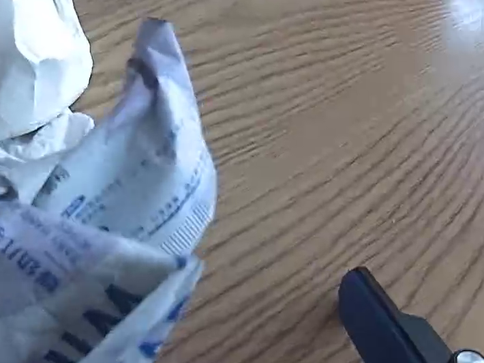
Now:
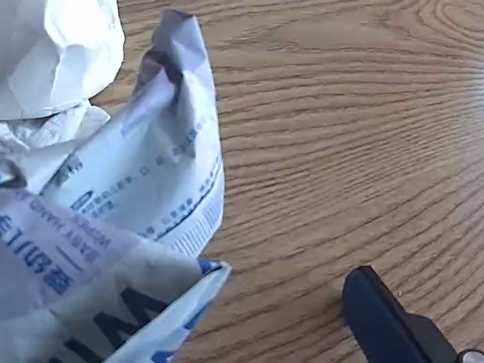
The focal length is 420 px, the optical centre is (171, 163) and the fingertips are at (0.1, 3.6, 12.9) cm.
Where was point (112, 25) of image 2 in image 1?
[77, 34]
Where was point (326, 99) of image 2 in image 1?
[290, 61]
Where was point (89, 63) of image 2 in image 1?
[63, 73]
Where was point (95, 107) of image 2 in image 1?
[77, 113]
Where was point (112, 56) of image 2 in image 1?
[82, 63]
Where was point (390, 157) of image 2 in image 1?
[360, 101]
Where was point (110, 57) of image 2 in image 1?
[81, 64]
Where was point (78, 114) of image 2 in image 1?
[62, 123]
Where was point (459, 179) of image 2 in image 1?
[429, 107]
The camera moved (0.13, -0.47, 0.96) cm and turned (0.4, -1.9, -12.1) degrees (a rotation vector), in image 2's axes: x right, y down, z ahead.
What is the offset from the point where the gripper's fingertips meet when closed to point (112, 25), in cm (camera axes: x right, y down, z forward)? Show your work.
Same point in image 1: (77, 34)
Lens distortion: small
Corrected for the turn = (77, 34) rotated by (-0.4, 1.9, 12.1) degrees = (120, 23)
Shift in x = 120 - 112 = 8 px, too small to triangulate
Depth by eye ≈ 14.1 cm
Right of the camera ≈ -2.1 cm
Down from the camera ≈ -4.8 cm
Offset = (right, down, depth) - fingertips = (-2.1, -4.8, 14.1) - (0.1, 3.6, 12.9) = (-2.2, -8.4, 1.2) cm
Between the fingers? no
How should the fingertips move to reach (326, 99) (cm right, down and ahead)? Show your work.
Same point in image 1: (290, 61)
Lens distortion: small
Corrected for the turn = (290, 61) rotated by (-0.4, 1.9, 12.1) degrees = (324, 92)
Shift in y = 92 - 99 = -7 px, too small to triangulate
Depth by eye ≈ 15.9 cm
Right of the camera ≈ 6.2 cm
Down from the camera ≈ -2.5 cm
Offset = (right, down, depth) - fingertips = (6.2, -2.5, 15.9) - (0.1, 3.6, 12.9) = (6.1, -6.1, 3.0) cm
Between the fingers? no
